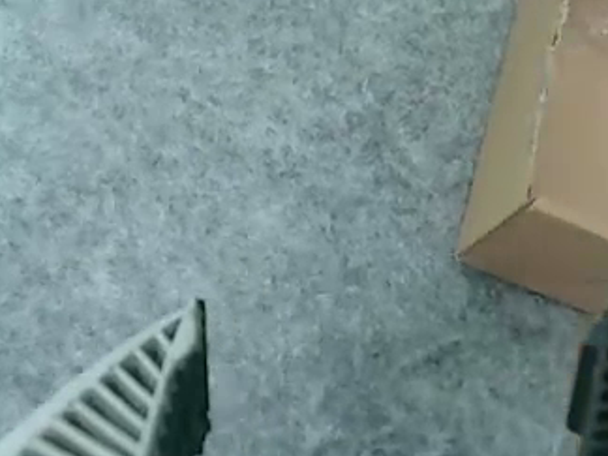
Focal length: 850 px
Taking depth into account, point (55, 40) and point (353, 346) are 5.1 in apart.
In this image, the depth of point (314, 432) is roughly 9.4 in.
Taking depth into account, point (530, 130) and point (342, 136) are 2.4 in apart.
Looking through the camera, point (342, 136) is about 11.0 in away.
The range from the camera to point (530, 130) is 9.9 in.
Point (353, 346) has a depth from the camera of 9.9 in.
